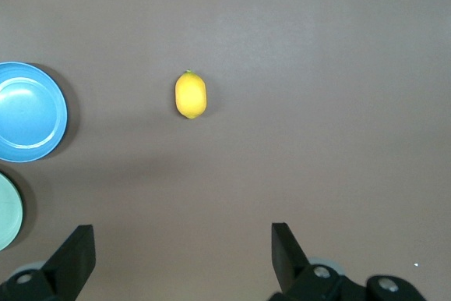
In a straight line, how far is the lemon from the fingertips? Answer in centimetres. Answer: 40.8 centimeters
